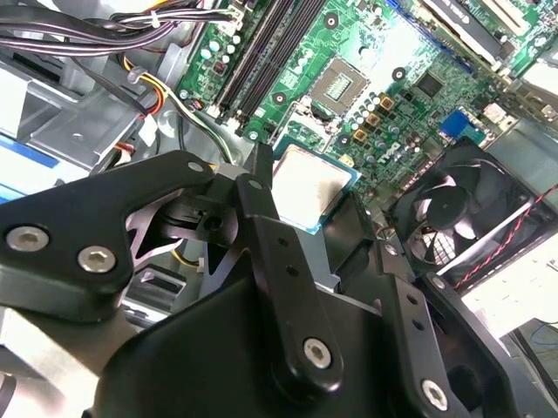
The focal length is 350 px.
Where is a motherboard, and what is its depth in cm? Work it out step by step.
Position in the image: (375, 84)
Opposite edges: (200, 101), (504, 101)
Size in the image = 504 - 200 = 304 px
Physical size ~ 26.6 cm
Distance = focal length * physical size / size in the image = 350 * 26.6 / 304 = 30.6 cm
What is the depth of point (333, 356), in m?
0.064
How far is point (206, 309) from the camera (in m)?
0.069
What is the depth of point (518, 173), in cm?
25.6
